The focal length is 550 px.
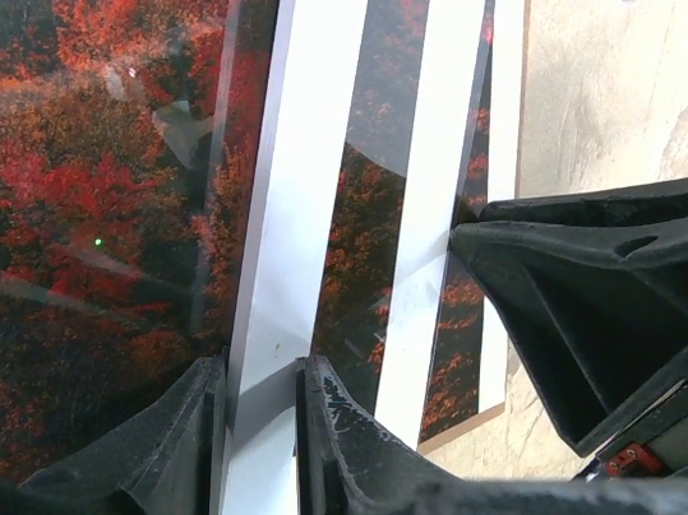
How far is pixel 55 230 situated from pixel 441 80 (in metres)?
0.131

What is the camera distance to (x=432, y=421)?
0.220m

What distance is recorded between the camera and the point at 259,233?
0.151 m

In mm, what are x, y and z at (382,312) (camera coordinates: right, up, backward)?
(13, -19, -191)

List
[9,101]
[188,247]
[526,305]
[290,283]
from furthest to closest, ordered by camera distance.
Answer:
[526,305] > [290,283] > [188,247] > [9,101]

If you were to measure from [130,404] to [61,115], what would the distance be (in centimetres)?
7.2

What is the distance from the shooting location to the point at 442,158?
7.73 inches

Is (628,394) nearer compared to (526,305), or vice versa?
(628,394)

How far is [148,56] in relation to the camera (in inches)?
4.86

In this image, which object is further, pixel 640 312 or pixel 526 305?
pixel 526 305

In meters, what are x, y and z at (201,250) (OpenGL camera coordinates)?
(-0.037, 0.002, -0.140)

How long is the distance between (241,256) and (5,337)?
62mm

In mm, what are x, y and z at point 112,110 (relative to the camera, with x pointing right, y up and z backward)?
(-52, 33, -120)

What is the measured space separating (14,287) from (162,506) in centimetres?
7.1

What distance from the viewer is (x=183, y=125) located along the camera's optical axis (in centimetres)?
13.2

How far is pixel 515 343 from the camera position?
0.624ft

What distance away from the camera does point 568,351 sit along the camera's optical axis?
0.580 feet

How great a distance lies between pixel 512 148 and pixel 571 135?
1.63 inches

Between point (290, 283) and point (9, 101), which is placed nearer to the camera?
point (9, 101)

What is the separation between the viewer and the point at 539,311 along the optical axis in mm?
180

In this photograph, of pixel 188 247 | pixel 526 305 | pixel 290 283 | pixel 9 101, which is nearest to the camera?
pixel 9 101

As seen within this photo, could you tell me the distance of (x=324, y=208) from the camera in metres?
0.165
